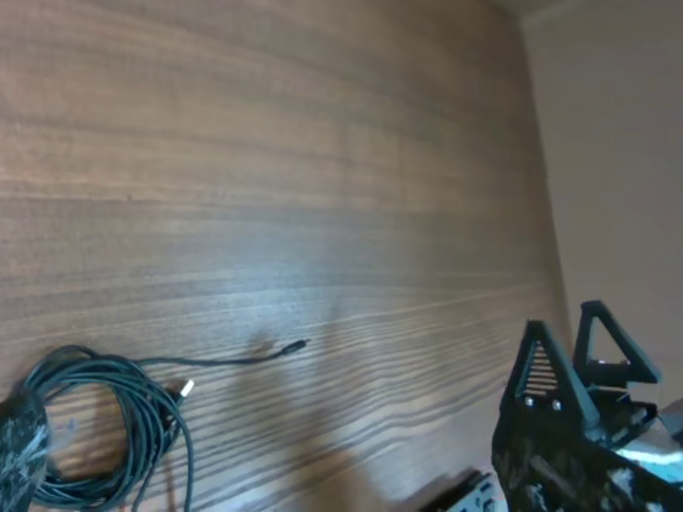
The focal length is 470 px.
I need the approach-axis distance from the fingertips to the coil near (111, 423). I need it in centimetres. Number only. 16.9
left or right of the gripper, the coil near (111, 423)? left
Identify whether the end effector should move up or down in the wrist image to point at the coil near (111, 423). down
